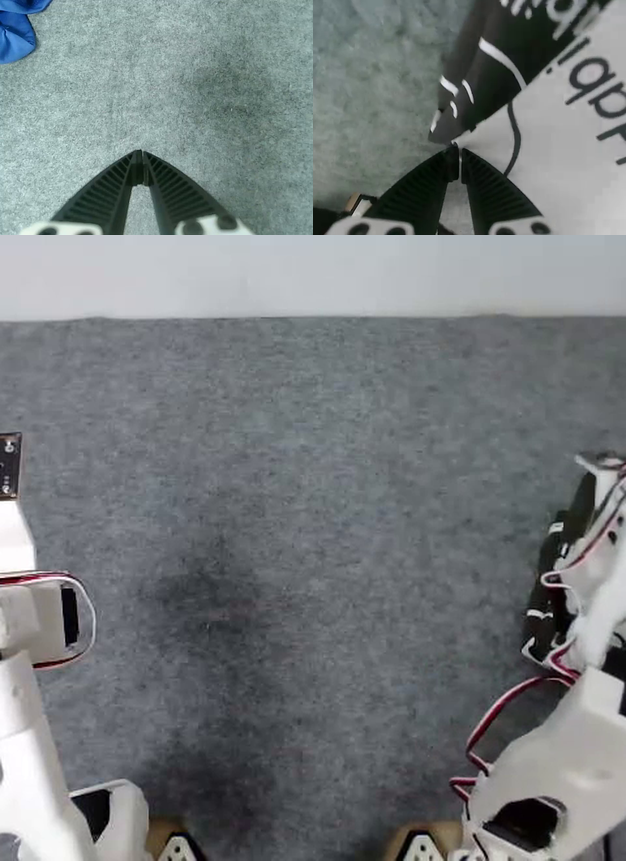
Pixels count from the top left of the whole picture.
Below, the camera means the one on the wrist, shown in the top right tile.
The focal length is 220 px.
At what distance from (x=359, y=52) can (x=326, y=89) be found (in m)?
0.05

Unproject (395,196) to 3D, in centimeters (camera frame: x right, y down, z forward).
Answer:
(-2.9, 3.2, 8.9)

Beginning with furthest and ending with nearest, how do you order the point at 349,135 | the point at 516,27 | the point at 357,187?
1. the point at 357,187
2. the point at 349,135
3. the point at 516,27

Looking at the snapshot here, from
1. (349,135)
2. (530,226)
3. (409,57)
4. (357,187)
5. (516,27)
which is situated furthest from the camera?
(357,187)

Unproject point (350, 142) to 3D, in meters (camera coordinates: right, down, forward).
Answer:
(-0.106, 0.024, 0.200)

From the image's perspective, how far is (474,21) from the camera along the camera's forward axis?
0.13 metres

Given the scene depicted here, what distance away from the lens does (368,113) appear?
0.18 metres

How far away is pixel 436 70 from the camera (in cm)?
14.8

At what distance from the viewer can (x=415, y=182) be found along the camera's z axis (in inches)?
3.89

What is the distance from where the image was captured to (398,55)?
14.5 cm

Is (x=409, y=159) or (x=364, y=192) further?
(x=364, y=192)

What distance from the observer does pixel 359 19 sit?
13.5 centimetres

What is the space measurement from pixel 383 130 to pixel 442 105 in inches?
2.36

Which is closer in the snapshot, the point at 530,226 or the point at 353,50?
the point at 530,226

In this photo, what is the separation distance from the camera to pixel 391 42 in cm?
14.1

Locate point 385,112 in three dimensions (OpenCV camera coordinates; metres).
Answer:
(-0.065, -0.003, 0.175)

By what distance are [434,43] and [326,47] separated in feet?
0.25

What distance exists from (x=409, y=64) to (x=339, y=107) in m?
0.07

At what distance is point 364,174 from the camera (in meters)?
0.23

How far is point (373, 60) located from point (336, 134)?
88mm

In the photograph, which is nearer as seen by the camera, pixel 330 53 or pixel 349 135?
pixel 330 53

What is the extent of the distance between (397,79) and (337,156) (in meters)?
0.12

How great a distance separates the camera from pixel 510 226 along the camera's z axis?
7.2 centimetres
